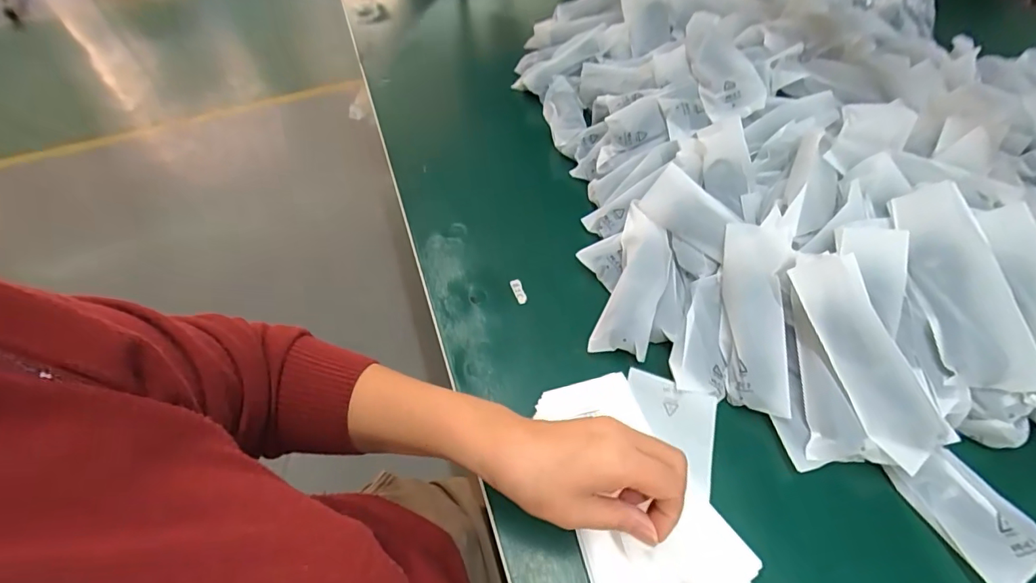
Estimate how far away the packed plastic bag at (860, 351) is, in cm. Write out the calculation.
Opposite edges: (808, 257), (924, 464)
Real size ≈ 16.8 cm
Size in the image = √((924 - 808)² + (464 - 257)²) = 237 px
Focal length ≈ 490 px
Distance from the camera = focal length × real size / size in the image = 490 × 16.8 / 237 = 34.7 cm
